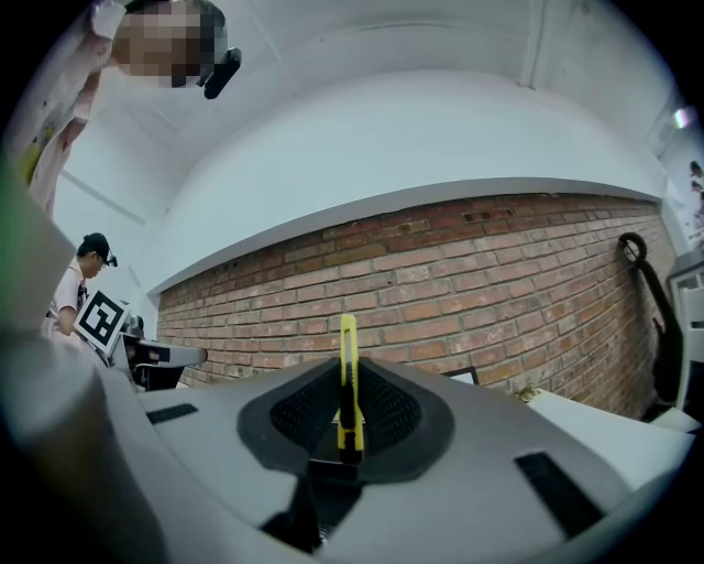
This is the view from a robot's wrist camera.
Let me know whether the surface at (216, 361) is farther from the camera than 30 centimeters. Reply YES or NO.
YES
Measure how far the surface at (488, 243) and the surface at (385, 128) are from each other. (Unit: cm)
~64.4 centimeters
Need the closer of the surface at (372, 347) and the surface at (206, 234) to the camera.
the surface at (372, 347)
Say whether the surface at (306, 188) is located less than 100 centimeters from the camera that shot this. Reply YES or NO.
YES
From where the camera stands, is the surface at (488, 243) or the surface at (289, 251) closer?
the surface at (488, 243)
